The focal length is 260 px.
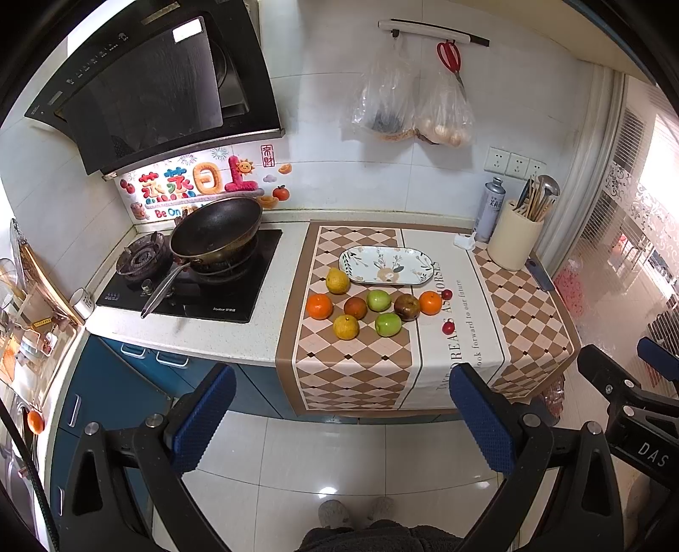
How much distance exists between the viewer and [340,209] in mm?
915

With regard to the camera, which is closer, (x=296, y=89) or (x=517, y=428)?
(x=517, y=428)

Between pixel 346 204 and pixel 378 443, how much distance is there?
3.522ft

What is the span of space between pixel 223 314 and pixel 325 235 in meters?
0.432

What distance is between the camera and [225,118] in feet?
1.899

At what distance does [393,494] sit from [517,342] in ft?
2.951

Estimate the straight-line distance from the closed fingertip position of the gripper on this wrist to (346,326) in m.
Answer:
0.452

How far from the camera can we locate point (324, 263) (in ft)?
2.563

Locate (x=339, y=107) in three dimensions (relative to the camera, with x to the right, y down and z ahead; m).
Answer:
(-0.005, -0.536, 0.637)

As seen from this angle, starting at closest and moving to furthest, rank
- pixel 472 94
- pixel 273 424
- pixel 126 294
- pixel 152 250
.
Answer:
pixel 472 94 < pixel 126 294 < pixel 152 250 < pixel 273 424

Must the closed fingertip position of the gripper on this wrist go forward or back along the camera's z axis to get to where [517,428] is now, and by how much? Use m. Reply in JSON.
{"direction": "back", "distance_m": 0.068}

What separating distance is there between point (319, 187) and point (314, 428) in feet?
3.521

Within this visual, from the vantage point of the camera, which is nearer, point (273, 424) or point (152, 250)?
point (152, 250)

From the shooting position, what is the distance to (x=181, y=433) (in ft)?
0.210

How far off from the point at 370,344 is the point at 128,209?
123.4 cm

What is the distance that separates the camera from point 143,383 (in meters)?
0.930

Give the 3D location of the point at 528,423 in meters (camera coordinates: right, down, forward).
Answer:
(0.064, 0.046, 0.063)

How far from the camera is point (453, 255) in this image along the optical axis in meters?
0.804

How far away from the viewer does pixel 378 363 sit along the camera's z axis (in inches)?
21.91

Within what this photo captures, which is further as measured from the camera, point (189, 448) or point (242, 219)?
point (242, 219)

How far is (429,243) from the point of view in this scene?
0.848 m

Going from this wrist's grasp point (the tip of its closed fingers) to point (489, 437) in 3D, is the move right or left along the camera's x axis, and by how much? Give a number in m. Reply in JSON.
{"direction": "right", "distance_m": 0.054}

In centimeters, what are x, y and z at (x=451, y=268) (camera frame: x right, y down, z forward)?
(34.7, -6.2, 76.4)

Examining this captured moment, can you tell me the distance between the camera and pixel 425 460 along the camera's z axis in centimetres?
100.3

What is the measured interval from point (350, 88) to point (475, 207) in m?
0.613

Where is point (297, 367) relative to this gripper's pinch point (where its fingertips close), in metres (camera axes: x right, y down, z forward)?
(-0.100, 0.145, 0.436)

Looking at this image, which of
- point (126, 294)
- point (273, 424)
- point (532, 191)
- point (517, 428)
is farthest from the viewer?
point (273, 424)
